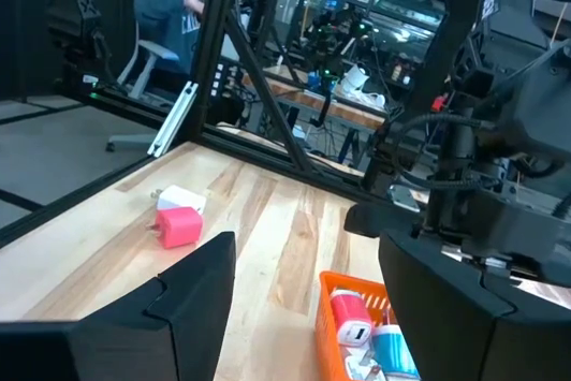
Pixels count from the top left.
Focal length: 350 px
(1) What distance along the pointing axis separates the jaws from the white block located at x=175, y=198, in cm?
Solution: 29.3 cm
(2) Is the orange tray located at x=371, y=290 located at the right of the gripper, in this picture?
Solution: yes
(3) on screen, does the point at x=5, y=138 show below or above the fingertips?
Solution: above
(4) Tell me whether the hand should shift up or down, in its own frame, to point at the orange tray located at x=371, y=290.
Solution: down
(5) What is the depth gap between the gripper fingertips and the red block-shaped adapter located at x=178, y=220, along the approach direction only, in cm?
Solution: 23.4 cm
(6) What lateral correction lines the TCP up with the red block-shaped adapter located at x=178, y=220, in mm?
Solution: left: 119 mm
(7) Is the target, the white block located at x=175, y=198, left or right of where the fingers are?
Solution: left
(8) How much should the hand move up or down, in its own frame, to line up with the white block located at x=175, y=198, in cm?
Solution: down: 10.1 cm
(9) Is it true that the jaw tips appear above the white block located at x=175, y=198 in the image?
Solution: no
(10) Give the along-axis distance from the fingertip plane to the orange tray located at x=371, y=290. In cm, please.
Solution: 17.5 cm
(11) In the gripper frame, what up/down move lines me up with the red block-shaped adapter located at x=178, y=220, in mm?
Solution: down: 103 mm
